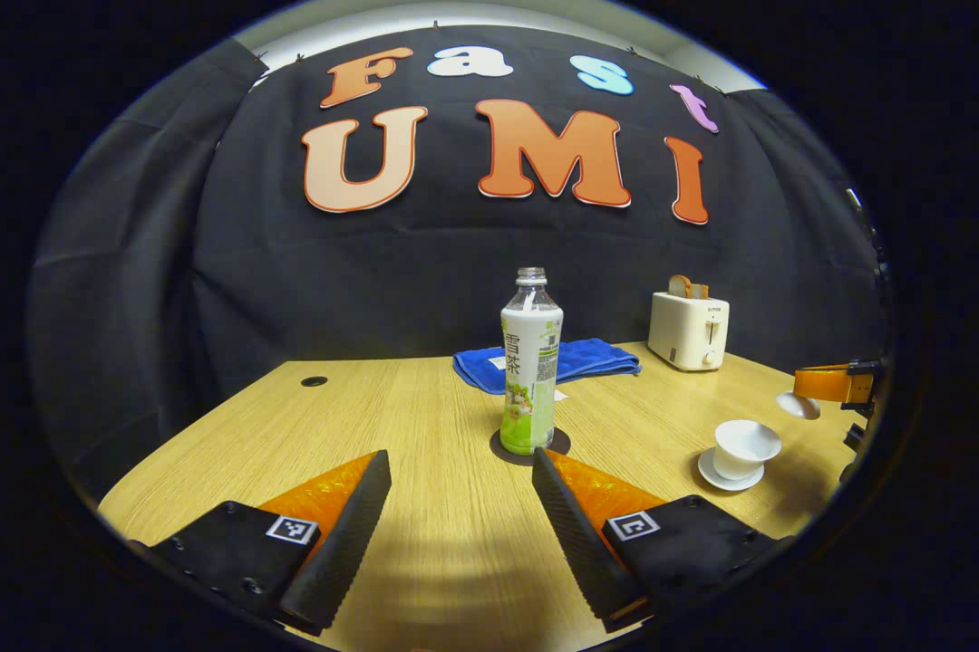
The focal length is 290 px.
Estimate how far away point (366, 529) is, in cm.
9.5
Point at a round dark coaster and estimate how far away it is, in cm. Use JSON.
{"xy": [559, 445], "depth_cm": 32.5}
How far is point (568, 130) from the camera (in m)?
0.525
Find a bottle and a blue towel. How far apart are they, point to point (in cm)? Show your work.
Bottle: at (531, 313), depth ≈ 26.7 cm
Blue towel: at (587, 356), depth ≈ 58.3 cm
Gap in the image plane ≈ 22.9 cm
Depth gap = 58.3 - 26.7 = 31.6 cm
Total distance = √(gap in the image plane² + depth gap²) = √(22.9² + 31.6²) = 39.0 cm
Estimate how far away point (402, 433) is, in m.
0.369
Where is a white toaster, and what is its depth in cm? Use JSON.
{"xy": [688, 320], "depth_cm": 47.1}
